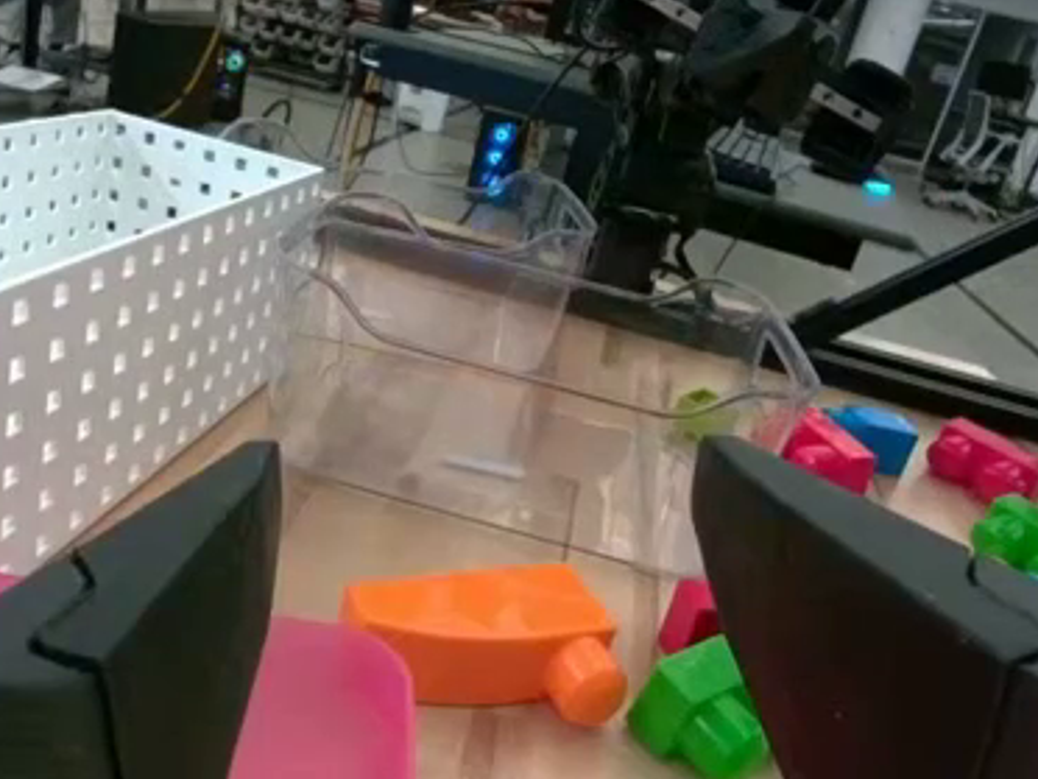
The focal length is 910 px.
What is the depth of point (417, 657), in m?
0.311
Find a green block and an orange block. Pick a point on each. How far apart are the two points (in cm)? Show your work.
Green block: pixel (1022, 534), depth ~ 49.2 cm
Orange block: pixel (500, 632), depth ~ 31.7 cm
Difference across the image ~ 30.5 cm
Depth difference = 49.2 - 31.7 = 17.5 cm
Total distance = sqrt(difference across the image**2 + depth difference**2) = sqrt(30.5**2 + 17.5**2) = 35.2 cm
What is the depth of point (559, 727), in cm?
31.8
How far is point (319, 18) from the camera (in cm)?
399.0
